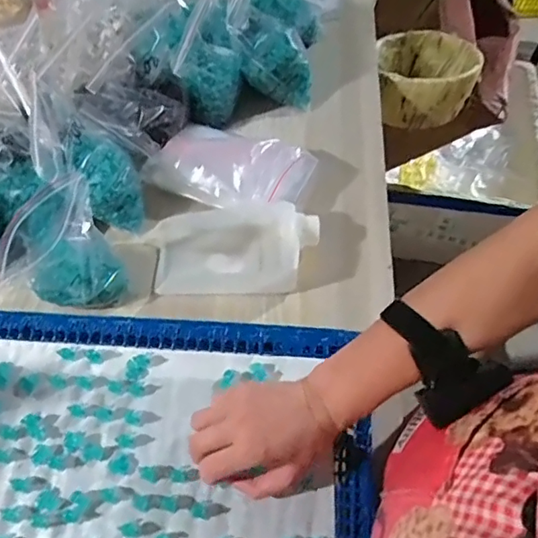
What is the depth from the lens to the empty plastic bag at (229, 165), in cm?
71.2
